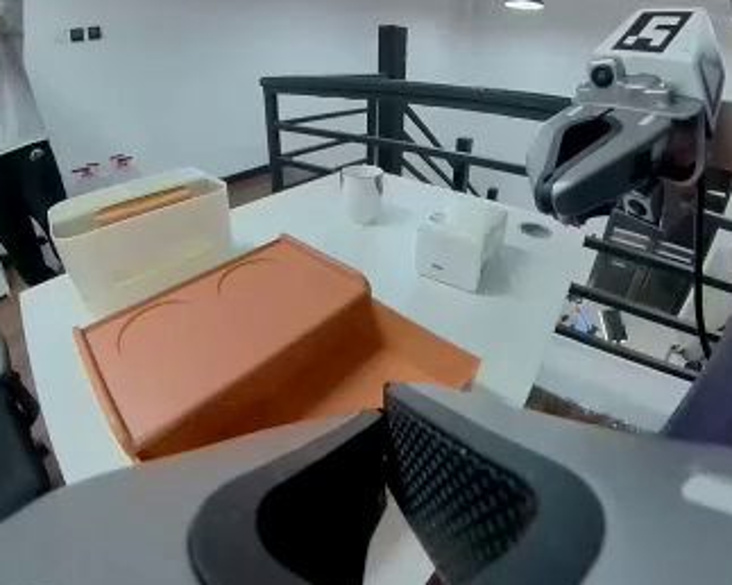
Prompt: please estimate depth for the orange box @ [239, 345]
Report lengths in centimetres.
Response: The orange box @ [239, 345] sits about 29.2 centimetres away.

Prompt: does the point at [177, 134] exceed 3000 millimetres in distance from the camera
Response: no

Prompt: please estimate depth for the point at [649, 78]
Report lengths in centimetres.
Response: Roughly 16.7 centimetres.

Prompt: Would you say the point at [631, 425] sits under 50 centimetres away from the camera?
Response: no

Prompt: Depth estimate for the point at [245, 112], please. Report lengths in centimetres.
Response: Maybe 249.6 centimetres.

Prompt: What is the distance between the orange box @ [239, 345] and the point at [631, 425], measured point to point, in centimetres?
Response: About 160.7 centimetres apart.

